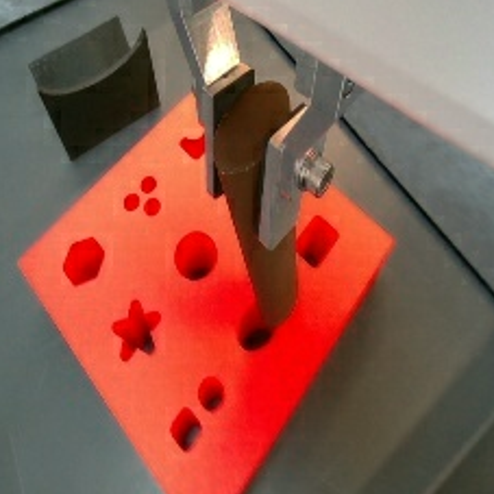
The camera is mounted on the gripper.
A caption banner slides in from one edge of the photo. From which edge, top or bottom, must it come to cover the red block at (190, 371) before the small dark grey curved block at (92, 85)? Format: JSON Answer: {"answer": "bottom"}
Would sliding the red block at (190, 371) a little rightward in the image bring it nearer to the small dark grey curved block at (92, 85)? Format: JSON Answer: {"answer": "no"}
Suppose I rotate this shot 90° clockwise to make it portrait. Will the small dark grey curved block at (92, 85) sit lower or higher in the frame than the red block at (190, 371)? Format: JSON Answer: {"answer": "higher"}
